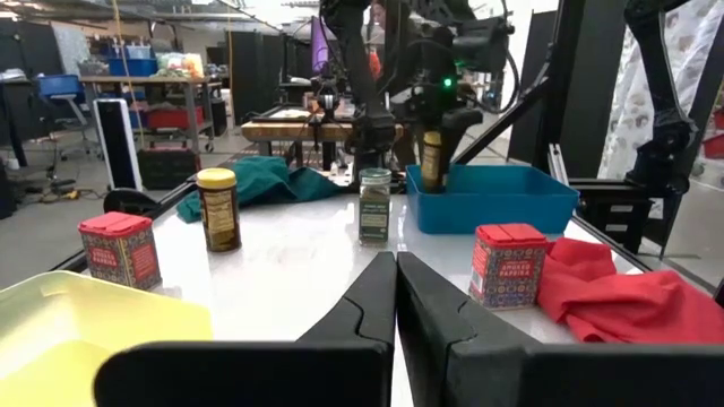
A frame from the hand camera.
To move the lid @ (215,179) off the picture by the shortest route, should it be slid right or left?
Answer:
left
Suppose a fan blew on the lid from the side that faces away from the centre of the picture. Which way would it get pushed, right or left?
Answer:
right
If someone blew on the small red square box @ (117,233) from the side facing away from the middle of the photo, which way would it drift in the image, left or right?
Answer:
right
